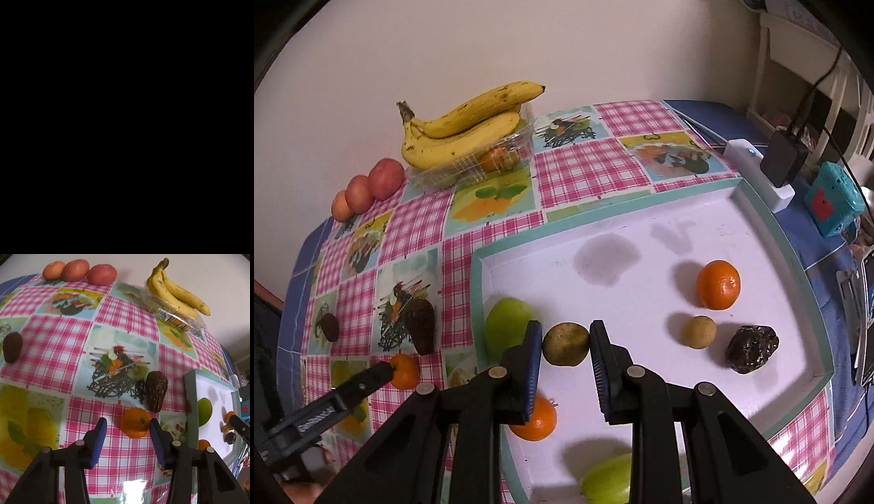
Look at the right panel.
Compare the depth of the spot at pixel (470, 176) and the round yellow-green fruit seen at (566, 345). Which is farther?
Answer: The spot at pixel (470, 176), by depth.
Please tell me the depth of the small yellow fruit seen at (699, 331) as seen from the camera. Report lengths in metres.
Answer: It's 0.145 m away.
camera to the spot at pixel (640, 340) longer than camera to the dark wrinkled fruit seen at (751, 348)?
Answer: yes
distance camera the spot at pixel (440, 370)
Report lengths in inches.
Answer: Looks like 7.4 in.
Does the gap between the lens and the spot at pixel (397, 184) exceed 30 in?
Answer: no
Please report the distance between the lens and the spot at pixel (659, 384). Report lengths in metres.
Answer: It's 0.068 m away.
